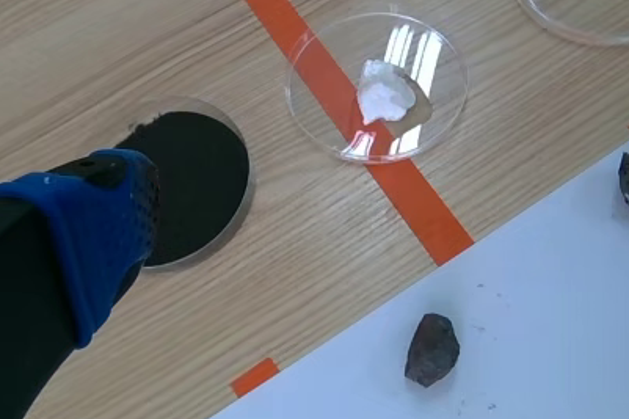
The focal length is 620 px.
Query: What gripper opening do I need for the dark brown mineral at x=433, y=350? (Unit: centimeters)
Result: 1.9 cm
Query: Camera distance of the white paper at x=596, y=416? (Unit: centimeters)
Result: 24.0 cm
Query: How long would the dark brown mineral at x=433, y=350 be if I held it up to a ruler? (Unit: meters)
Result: 0.027 m
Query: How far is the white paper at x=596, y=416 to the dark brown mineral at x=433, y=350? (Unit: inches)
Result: 2.8 in
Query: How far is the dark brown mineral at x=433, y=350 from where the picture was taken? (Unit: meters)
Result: 0.236 m
